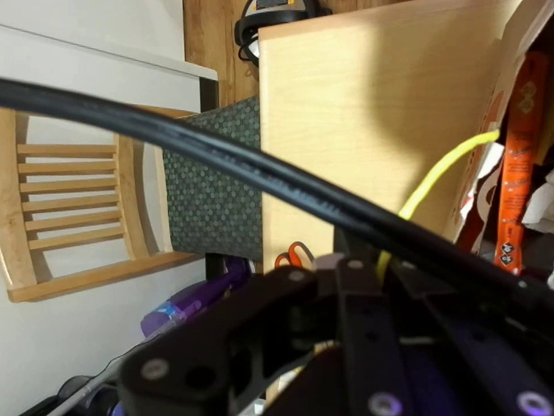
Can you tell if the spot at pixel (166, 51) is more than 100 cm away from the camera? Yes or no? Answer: Yes
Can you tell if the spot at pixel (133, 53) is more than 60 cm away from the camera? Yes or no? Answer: Yes
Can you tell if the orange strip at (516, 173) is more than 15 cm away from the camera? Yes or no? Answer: Yes
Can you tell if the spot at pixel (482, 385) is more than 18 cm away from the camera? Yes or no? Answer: No
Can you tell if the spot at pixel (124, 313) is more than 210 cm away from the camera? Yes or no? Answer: No
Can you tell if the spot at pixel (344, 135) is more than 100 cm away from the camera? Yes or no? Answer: No
